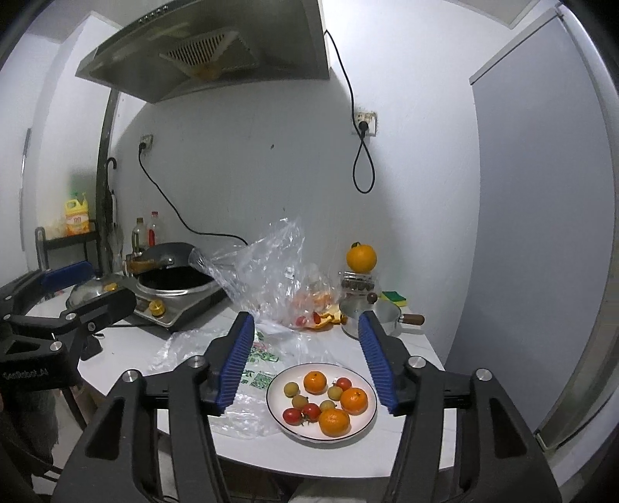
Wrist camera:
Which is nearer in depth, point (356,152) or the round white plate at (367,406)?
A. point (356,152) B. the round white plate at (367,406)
B
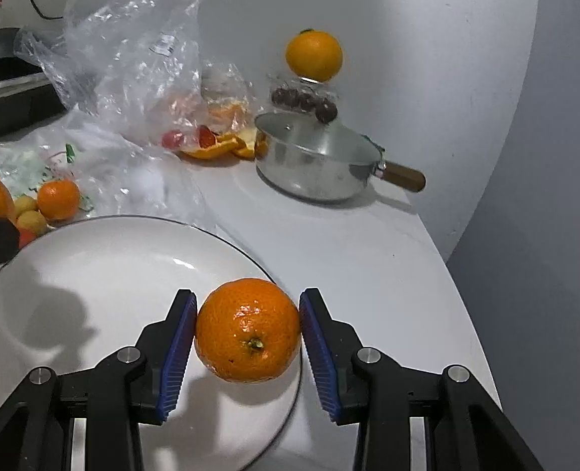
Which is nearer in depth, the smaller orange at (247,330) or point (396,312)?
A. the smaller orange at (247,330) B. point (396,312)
A
